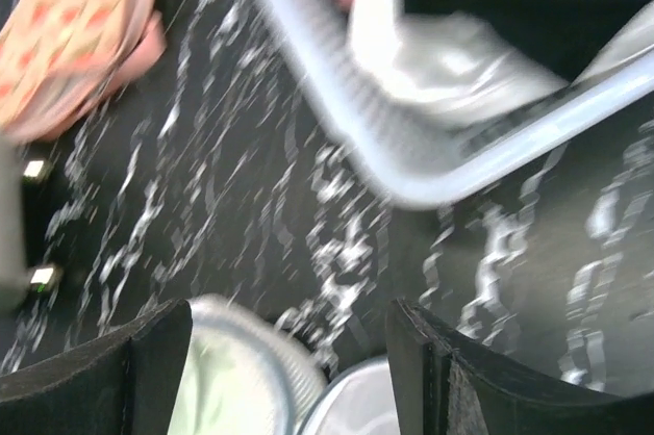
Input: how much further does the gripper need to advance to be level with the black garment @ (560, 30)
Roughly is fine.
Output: 14 centimetres
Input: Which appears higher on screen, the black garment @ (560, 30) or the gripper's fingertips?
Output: The black garment @ (560, 30)
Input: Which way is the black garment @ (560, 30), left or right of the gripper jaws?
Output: Right
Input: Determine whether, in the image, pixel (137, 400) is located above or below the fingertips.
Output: Below
